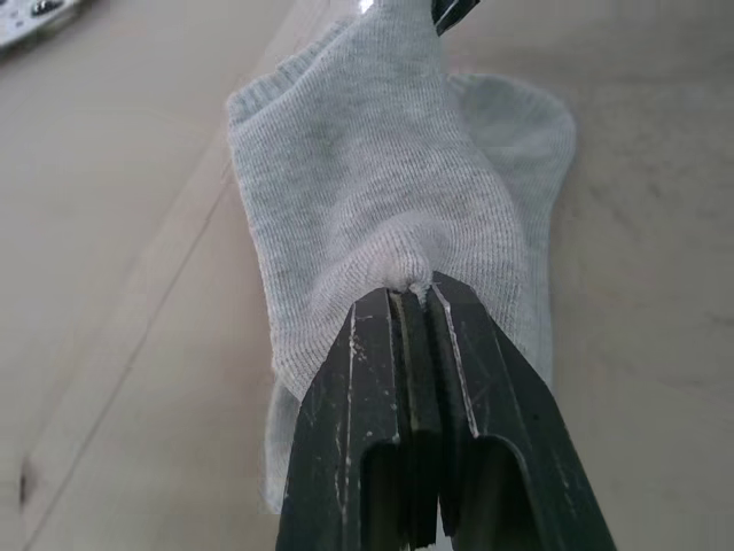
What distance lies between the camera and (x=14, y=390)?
0.550ft

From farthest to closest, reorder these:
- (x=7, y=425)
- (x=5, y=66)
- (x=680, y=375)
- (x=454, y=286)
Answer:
1. (x=5, y=66)
2. (x=7, y=425)
3. (x=680, y=375)
4. (x=454, y=286)

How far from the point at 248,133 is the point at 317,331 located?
3.01 inches

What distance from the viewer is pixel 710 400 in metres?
0.118

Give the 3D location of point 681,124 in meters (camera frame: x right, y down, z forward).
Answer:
(0.120, -0.057, 0.172)

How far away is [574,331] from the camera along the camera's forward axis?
0.442 ft

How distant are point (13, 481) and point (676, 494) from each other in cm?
19.7

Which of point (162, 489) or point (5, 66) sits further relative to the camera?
point (5, 66)

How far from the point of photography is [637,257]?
14.5 centimetres

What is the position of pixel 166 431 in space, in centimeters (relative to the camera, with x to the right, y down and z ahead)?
(-6.5, 5.1, 14.5)

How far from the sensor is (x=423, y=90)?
5.83 inches

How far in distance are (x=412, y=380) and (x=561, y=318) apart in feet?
0.289

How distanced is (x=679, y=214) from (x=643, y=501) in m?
0.094

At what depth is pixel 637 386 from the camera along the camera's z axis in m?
0.123

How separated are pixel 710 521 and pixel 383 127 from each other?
134 mm

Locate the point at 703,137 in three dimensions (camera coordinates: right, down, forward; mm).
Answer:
(124, -50, 166)

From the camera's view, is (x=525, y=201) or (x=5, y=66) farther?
(x=5, y=66)

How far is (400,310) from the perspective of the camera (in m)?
0.083

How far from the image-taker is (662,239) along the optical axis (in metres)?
0.147

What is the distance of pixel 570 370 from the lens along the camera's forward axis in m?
0.129

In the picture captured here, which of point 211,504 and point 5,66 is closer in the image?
point 211,504

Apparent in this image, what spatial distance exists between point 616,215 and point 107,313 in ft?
0.640

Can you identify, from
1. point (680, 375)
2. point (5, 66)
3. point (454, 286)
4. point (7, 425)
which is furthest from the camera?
point (5, 66)
